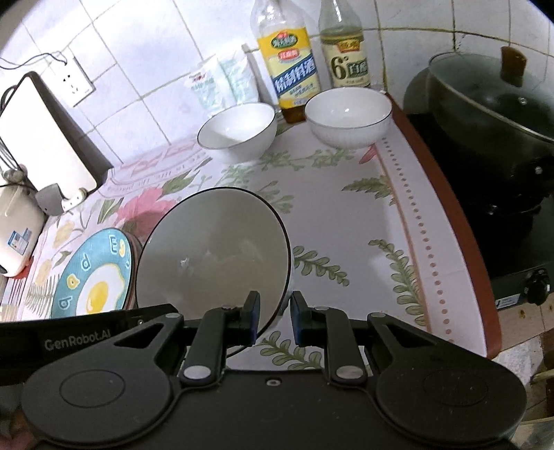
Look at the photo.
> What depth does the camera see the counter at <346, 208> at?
Around 26.9 centimetres.
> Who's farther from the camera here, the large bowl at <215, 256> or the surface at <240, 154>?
the surface at <240, 154>
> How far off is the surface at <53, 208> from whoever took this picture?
I'd say 52.7 centimetres.
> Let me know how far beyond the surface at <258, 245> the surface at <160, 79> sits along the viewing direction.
It's 19.9 centimetres deeper.
